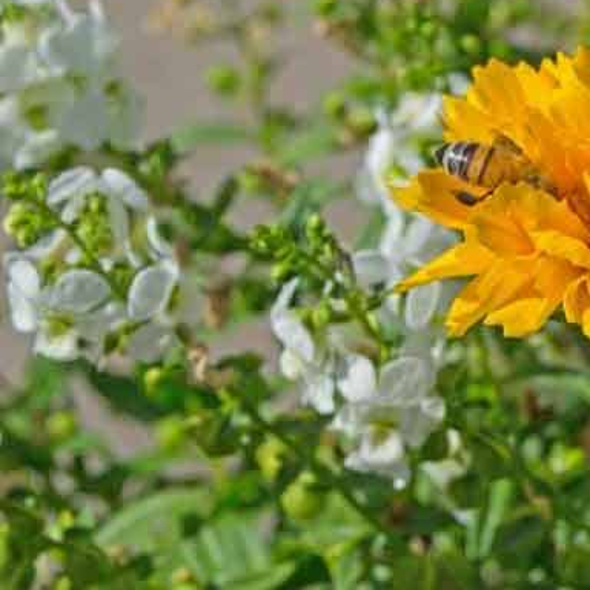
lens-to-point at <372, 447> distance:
375 mm.
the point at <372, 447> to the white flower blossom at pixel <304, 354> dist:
14 mm.
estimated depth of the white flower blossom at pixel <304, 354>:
369 mm.
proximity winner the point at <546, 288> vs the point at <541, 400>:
The point at <546, 288>.
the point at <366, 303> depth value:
366 mm.
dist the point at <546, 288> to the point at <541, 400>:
84 mm.
